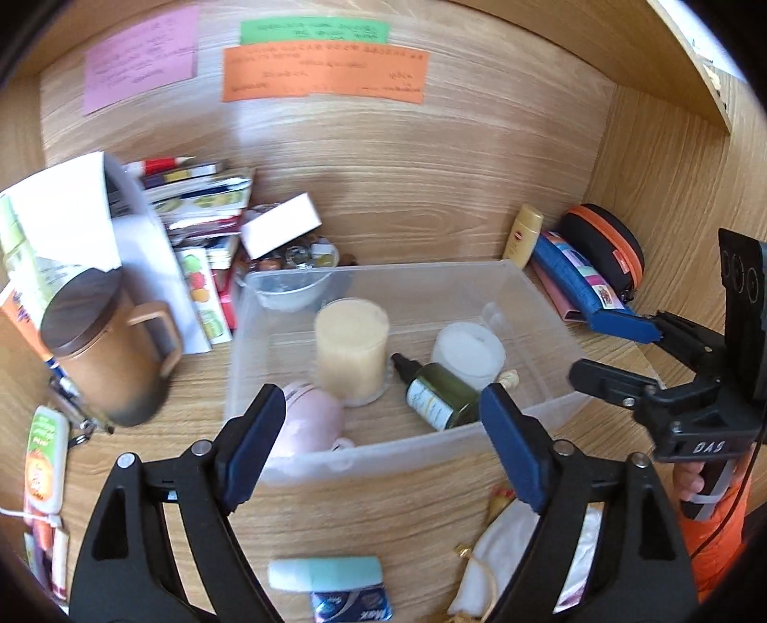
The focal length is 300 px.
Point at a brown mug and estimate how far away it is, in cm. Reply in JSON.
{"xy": [134, 379], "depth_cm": 16.2}
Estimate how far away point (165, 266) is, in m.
0.180
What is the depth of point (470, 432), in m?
0.149
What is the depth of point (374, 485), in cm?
18.6
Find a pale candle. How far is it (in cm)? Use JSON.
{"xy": [350, 327], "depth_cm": 20.5}
